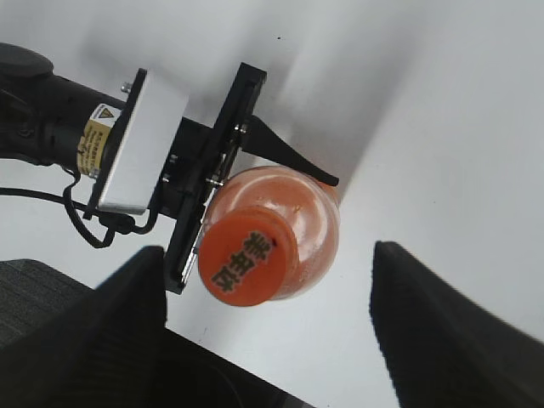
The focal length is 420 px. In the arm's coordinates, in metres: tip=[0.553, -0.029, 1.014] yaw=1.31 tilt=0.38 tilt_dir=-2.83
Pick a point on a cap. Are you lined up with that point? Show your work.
Cap: pixel (247, 264)
Spot straight below the gripper: (272, 272)
Offset right in the picture: about -0.008 m
Offset up in the picture: about 0.002 m
Picture right, in the arm's axes = (cos(yaw), sin(yaw)) = (cos(1.31), sin(1.31)) = (0.258, 0.966)
Picture up, in the arm's axes = (-sin(yaw), cos(yaw)) = (-0.966, 0.258)
Move = offset right * picture right + offset up * picture up = -0.008 * (0.258, 0.966) + 0.002 * (-0.966, 0.258) = (-0.004, -0.007) m
Target = tip + move = (0.553, -0.029) + (-0.004, -0.007) = (0.549, -0.036) m
Distance to move = sqrt((-0.004)^2 + (-0.007)^2) = 0.008 m
Lined up (within 0.02 m)? 0.008 < 0.02, so yes
